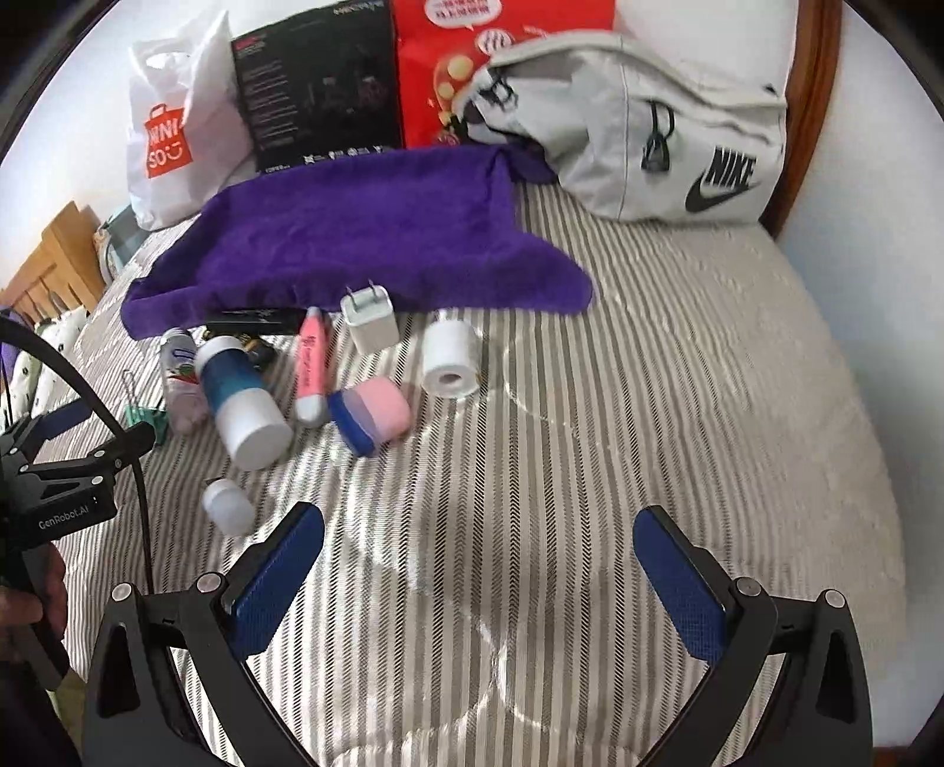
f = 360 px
Prompt: If someone said the small white cap at <228, 504> is nearer the camera than the grey Nike pouch, would they be right or wrong?
Response: Right

Prompt: With y measured upward from the image's bottom edge, which of the grey Nike pouch or the white roll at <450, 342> comes first when sorting by y descending?
Response: The grey Nike pouch

Prompt: Using clock directions with 12 straight ahead, is the grey Nike pouch nearer 3 o'clock or 9 o'clock for someone behind the camera facing the same way?
Response: 3 o'clock

Prompt: With y pointing up, when moving the mouse from the white roll to the small white cap at <228, 504>, is the vertical offset positive or negative?
Response: Negative

Prompt: Cutting a taut straight cable from the camera to each object, which object, the small white cap at <228, 504> or the grey Nike pouch, gets the longer cable?
Response: The grey Nike pouch

Prompt: Starting at the small white cap at <228, 504> in the picture, which horizontal direction leads toward the grey Nike pouch, right or left?
Response: Right

